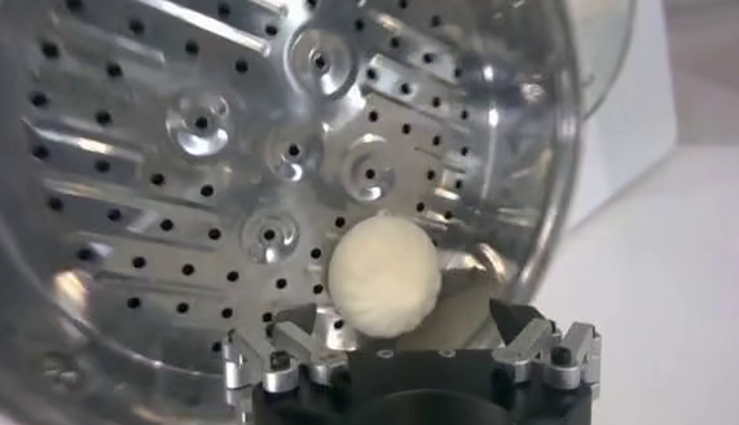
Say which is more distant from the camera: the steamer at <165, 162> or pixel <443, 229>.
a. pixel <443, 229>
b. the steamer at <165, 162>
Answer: a
